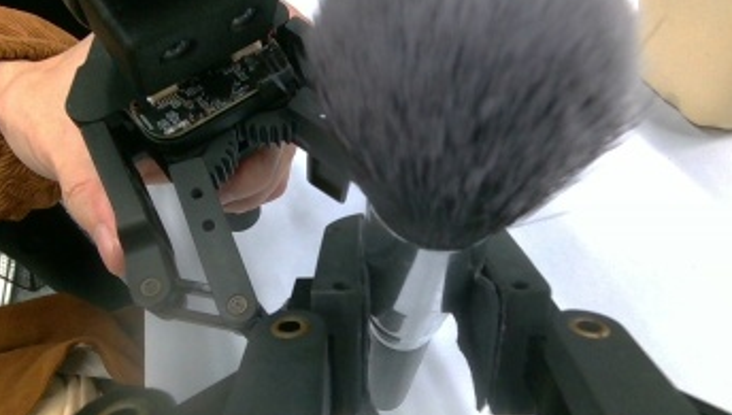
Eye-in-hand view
The spot at pixel (35, 394) appears at a camera distance of 12 in.
Looking through the camera, the spot at pixel (107, 364) is about 13 in away.
The distance from the camera to the spot at pixel (707, 124) is 9 in.
The actual distance between the spot at pixel (35, 394) and the spot at pixel (235, 286) is close to 11 in.
In the real scene, the spot at pixel (707, 124) and the spot at pixel (98, 13) are separated by 11 in, point to point.
The range offset of the spot at pixel (311, 250) beyond the spot at pixel (98, 13) is 6 in.
The camera sees the spot at pixel (235, 286) at a depth of 4 in.
